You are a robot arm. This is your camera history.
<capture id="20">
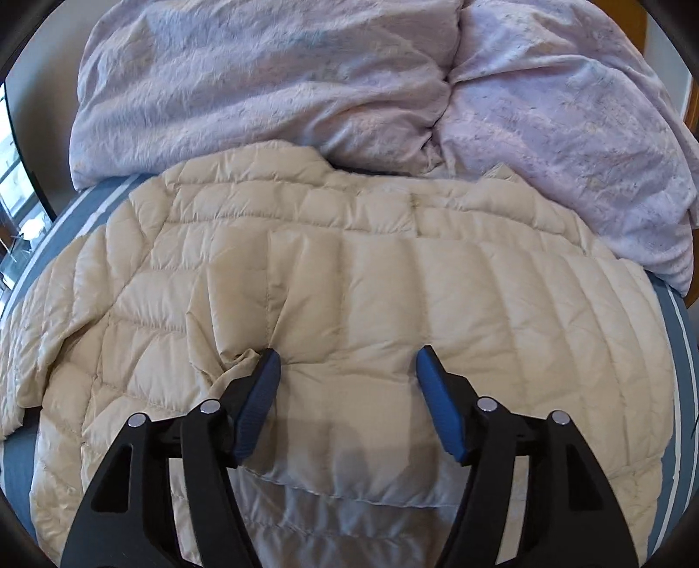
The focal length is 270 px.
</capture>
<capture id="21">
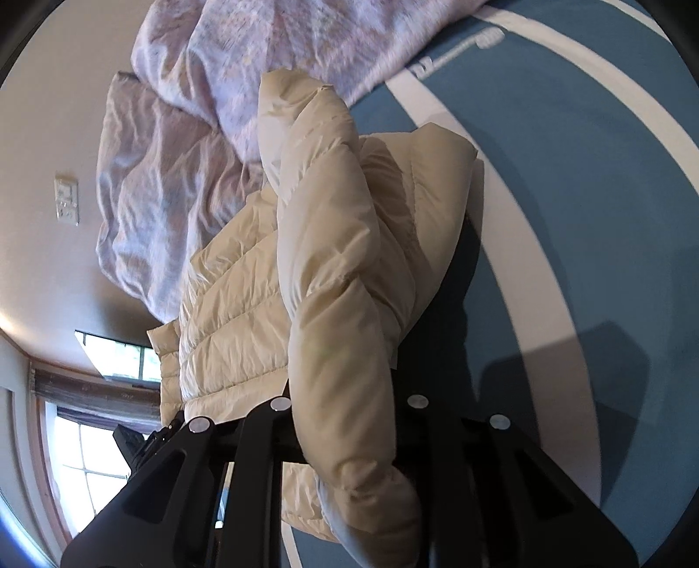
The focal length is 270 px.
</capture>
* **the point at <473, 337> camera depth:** 13.8 centimetres
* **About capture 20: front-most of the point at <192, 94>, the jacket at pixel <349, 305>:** The jacket at pixel <349, 305>
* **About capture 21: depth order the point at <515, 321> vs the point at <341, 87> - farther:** The point at <341, 87>
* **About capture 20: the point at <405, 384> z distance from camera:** 12.0 centimetres
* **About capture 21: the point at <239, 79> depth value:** 22.7 centimetres
